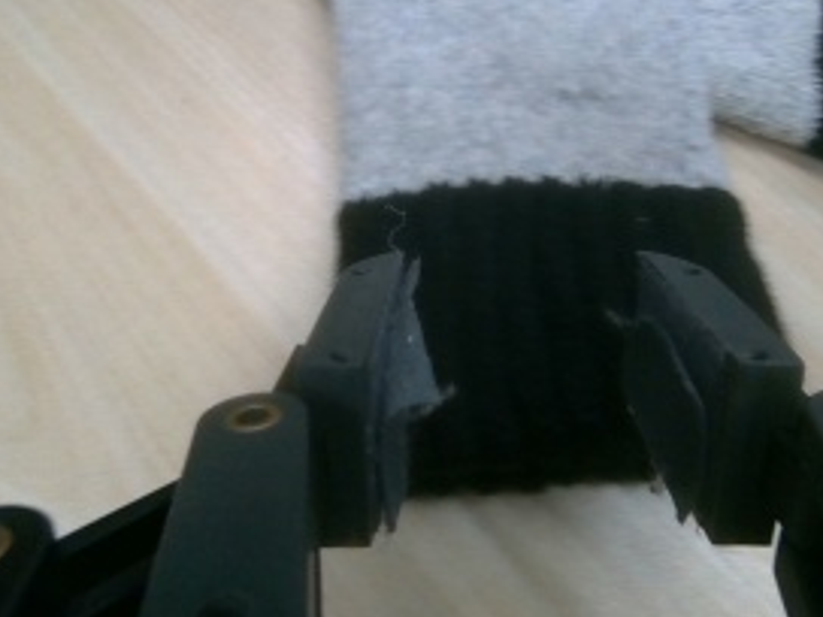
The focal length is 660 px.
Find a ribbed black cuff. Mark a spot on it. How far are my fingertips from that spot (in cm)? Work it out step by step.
Where the fingertips would meet: at (510, 298), depth ≈ 11.2 cm
Ribbed black cuff: at (524, 246), depth ≈ 13.6 cm
Ahead = object depth − fingertip depth = 13.6 − 11.2 = 2.4 cm
Right of the fingertips ≈ 0.5 cm
Down from the fingertips ≈ -0.9 cm
Distance = √(ahead² + right² + down²) = √(2.4² + 0.5² + (-0.9)²) = 2.6 cm
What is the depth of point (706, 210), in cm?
13.4
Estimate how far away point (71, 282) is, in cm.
13.6
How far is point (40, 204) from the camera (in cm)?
14.3
